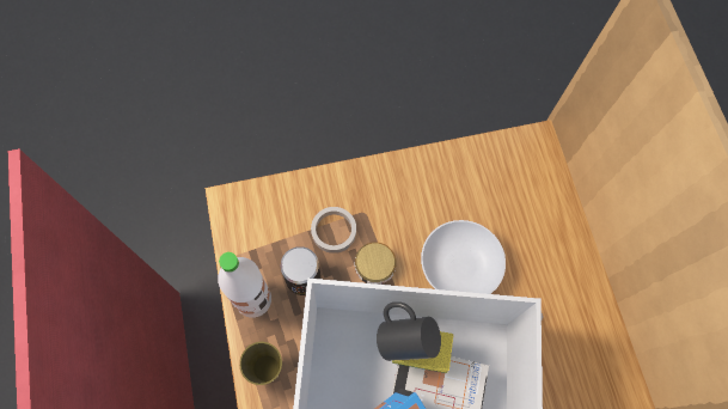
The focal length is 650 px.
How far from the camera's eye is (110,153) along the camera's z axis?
7.822ft

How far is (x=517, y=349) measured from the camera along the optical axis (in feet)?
4.053

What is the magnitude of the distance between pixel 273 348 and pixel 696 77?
0.835 meters

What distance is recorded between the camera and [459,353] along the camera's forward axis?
1.310 metres

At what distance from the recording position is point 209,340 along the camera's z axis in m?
2.162

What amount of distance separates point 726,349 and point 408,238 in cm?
60.7

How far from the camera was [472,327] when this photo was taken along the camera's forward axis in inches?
52.32

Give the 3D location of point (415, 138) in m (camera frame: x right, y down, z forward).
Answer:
(0.190, -0.246, 2.434)

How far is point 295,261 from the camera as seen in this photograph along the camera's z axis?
4.121 ft

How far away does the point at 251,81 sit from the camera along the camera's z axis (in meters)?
2.501

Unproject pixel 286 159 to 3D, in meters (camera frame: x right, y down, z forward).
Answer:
(-0.285, -0.165, 2.392)

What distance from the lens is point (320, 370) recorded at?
129.2 centimetres

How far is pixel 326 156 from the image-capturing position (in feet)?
7.878

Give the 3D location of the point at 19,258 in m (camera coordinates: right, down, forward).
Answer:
(-0.564, 0.089, 1.051)
